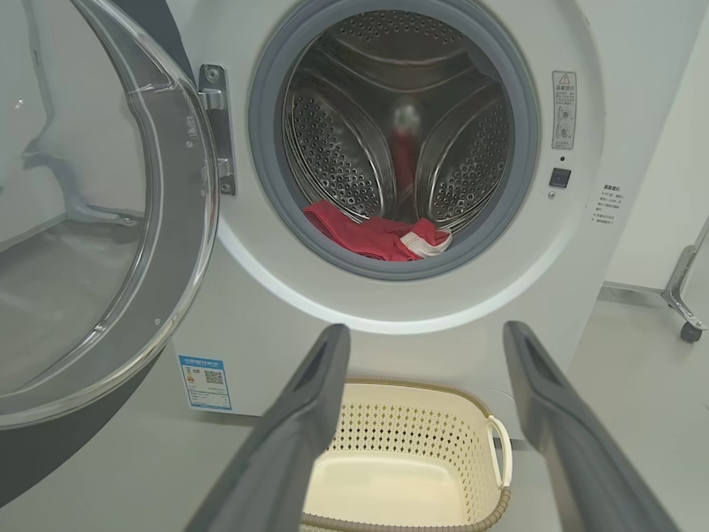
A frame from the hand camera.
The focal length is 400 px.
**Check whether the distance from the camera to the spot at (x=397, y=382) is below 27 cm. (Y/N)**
N

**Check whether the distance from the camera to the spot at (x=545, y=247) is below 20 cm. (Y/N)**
N

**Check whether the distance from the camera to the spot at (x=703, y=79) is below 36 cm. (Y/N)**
N

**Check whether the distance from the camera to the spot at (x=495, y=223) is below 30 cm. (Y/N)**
N

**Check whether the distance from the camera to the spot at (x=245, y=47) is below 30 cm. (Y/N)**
N

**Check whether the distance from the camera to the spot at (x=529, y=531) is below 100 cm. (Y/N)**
Y

